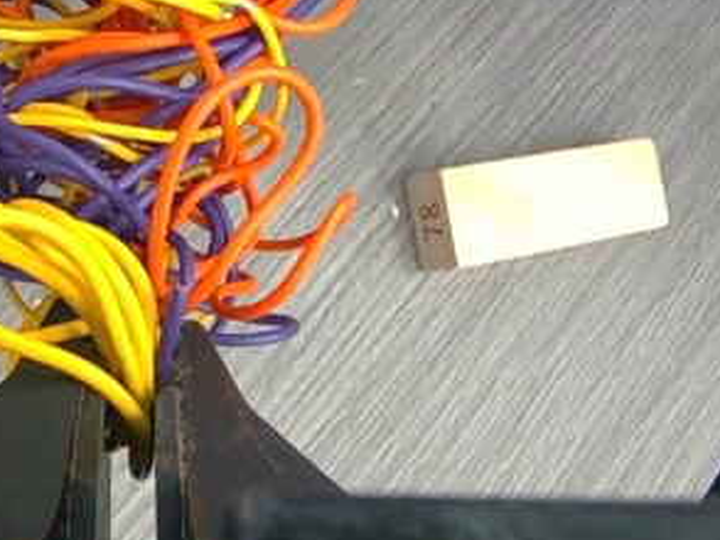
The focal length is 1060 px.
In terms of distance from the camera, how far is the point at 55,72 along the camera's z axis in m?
0.12

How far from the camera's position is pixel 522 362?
291 mm

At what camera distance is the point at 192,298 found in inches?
5.01

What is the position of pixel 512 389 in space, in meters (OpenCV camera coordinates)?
(0.038, 0.030, 0.289)

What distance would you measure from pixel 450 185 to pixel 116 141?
0.480 ft

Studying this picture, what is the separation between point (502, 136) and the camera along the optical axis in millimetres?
293

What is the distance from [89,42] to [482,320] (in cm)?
17.7

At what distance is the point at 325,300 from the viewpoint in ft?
0.84

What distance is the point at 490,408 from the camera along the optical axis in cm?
28.4

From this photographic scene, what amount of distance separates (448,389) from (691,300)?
0.09m

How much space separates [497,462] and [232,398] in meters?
0.19

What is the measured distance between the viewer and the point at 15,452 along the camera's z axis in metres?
0.09

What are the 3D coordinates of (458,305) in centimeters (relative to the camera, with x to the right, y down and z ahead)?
(2.3, 0.9, 28.0)

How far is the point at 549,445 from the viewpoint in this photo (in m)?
0.29

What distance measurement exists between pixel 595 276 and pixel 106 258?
0.22 m

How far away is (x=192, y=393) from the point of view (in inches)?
4.25

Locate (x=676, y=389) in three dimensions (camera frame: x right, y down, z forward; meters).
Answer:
(0.087, 0.033, 0.324)

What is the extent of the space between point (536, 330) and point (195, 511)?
22.4 centimetres
